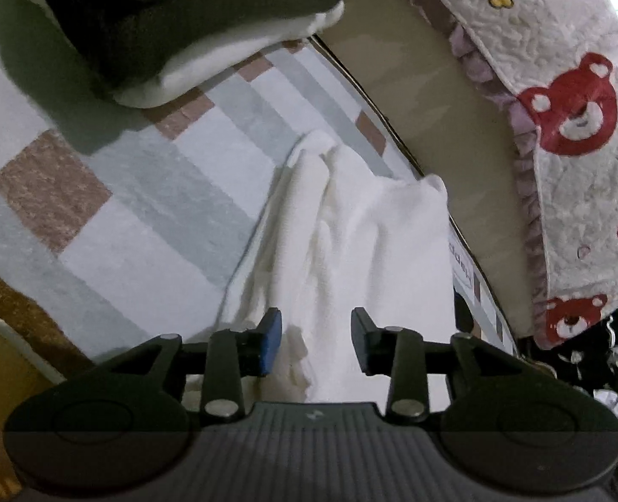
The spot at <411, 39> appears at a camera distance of 42 centimetres.
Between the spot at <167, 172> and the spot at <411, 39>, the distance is 46 centimetres.
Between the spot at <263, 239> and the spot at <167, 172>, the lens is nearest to the spot at <167, 172>.
